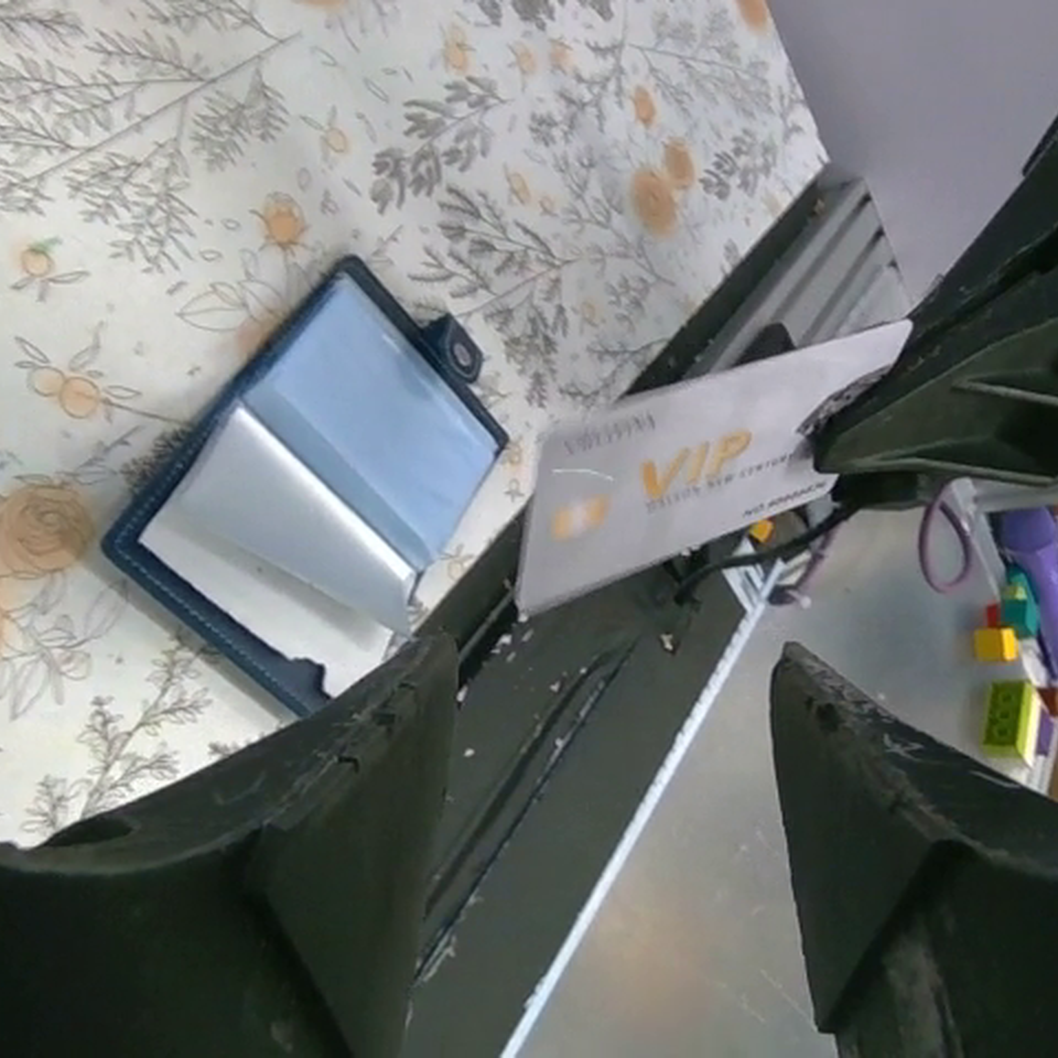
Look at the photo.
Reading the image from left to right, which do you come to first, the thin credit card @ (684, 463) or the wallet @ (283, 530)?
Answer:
the wallet
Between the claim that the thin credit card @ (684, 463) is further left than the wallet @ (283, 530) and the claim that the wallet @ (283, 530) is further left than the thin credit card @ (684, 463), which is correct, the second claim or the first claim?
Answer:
the second claim
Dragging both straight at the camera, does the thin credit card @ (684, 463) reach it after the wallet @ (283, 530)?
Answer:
no
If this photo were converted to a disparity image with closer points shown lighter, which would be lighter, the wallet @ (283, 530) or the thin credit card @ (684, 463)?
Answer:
the thin credit card
